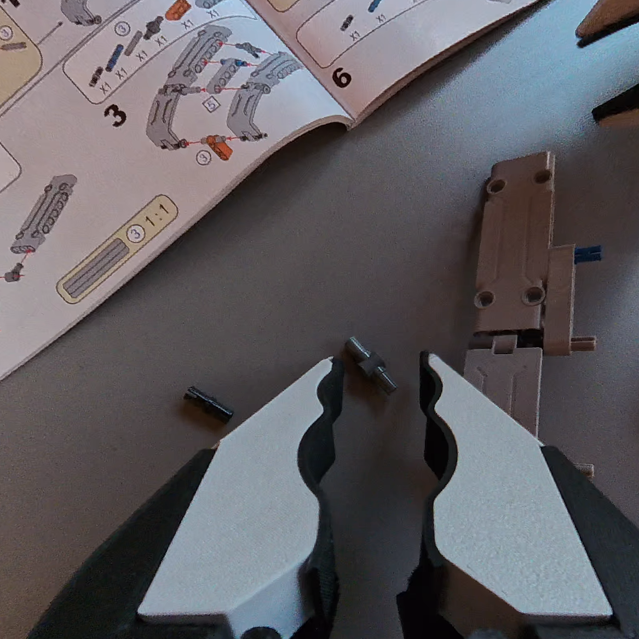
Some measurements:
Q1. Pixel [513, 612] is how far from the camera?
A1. ~5.3cm.

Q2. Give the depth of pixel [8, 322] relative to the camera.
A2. ~16.1cm.

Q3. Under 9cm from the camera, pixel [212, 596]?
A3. Yes.

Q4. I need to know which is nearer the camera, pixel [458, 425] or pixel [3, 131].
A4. Pixel [458, 425].

